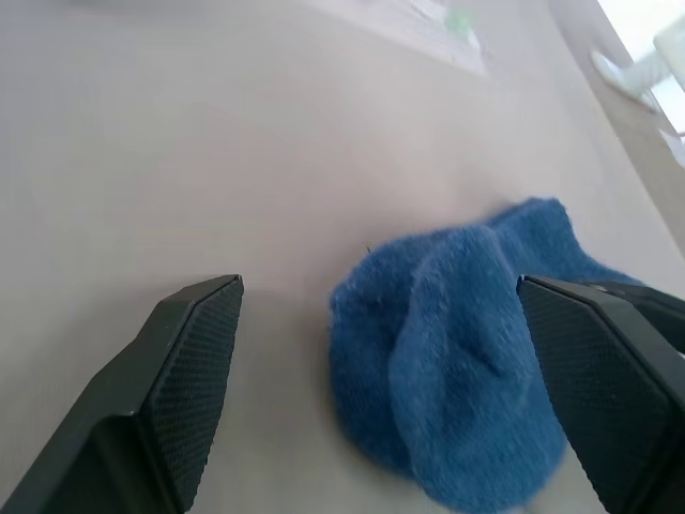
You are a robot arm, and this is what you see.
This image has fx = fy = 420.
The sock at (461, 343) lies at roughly 11cm from the camera.
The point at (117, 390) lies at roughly 6cm from the camera.
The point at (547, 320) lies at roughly 9cm from the camera.
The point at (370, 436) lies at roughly 10cm from the camera.
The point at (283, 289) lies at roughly 11cm from the camera.
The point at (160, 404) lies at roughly 6cm from the camera.
